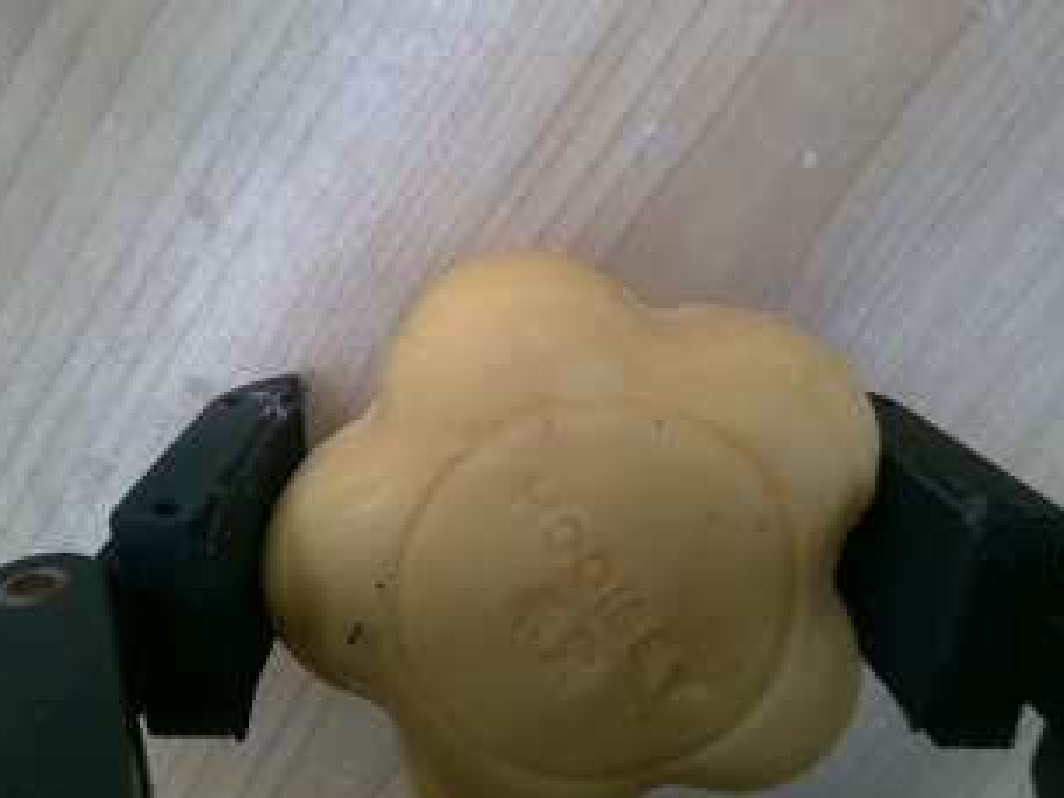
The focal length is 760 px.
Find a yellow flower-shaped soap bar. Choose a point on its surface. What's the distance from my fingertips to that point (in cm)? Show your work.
Where the fingertips would meet: pixel (537, 433), depth ≈ 11.2 cm
Yellow flower-shaped soap bar: pixel (554, 540), depth ≈ 6.4 cm
Forward = object depth - fingertip depth = 6.4 - 11.2 = -4.8 cm
Right of the fingertips ≈ -0.3 cm
Down from the fingertips ≈ 0.8 cm
Distance = √(forward² + right² + down²) = √((-4.8)² + (-0.3)² + 0.8²) = 4.9 cm
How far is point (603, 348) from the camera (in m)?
0.06
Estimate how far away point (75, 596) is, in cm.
6.5
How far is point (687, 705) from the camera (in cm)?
6.7
